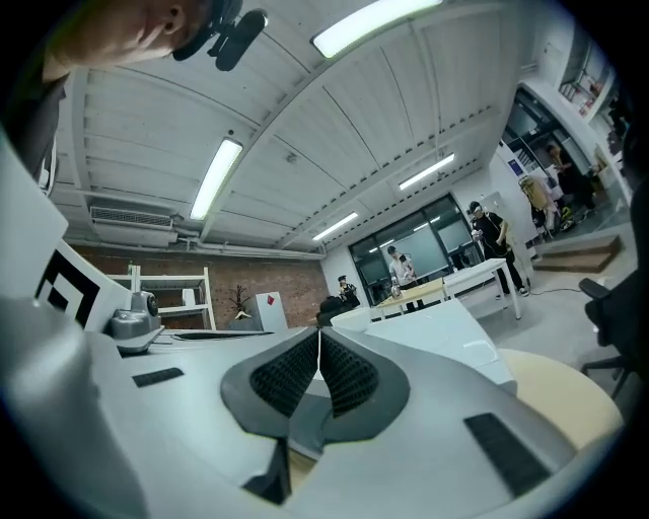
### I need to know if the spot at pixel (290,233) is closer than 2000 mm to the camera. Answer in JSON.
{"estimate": false}

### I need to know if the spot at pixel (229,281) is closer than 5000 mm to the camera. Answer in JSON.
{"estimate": true}

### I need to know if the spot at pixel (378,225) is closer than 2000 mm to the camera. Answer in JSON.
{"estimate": false}

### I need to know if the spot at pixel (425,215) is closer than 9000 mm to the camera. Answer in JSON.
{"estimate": true}

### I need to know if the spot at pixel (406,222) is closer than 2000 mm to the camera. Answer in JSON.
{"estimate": false}

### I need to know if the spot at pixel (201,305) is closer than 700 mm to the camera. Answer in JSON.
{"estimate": false}

